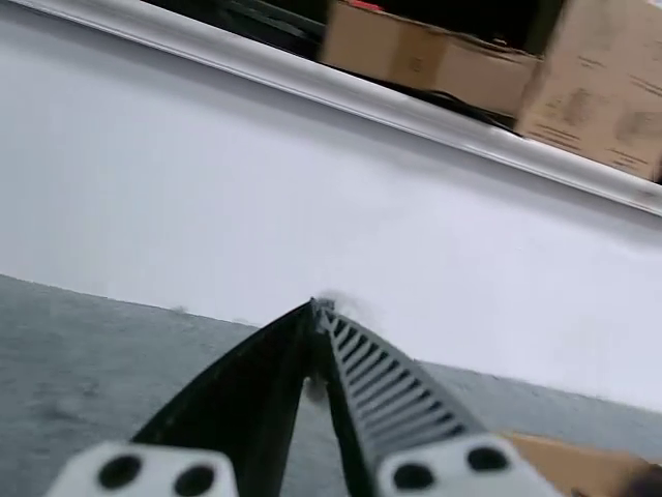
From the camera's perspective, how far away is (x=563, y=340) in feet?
1.818

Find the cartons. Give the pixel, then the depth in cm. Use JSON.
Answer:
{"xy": [434, 57], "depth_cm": 42.8}

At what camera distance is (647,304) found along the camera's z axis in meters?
0.557

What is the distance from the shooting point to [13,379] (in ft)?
1.017

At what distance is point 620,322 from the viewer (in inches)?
22.00

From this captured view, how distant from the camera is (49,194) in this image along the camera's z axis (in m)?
0.408

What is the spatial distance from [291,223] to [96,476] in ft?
1.264

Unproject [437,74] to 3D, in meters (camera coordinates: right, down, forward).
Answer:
(0.098, -0.163, 0.431)

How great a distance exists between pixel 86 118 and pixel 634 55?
1.713 ft

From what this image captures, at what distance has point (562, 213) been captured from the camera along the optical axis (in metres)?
0.504

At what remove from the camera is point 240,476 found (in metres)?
0.079

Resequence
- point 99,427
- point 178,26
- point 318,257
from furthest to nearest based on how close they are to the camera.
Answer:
point 318,257, point 178,26, point 99,427

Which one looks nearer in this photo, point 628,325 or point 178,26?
point 178,26

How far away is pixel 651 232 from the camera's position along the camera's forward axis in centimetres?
52.8

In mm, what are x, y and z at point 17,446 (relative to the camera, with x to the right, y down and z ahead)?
(-177, 110, 262)

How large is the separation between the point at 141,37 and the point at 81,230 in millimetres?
175

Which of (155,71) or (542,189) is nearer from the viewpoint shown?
(155,71)

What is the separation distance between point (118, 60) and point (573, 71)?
16.68 inches
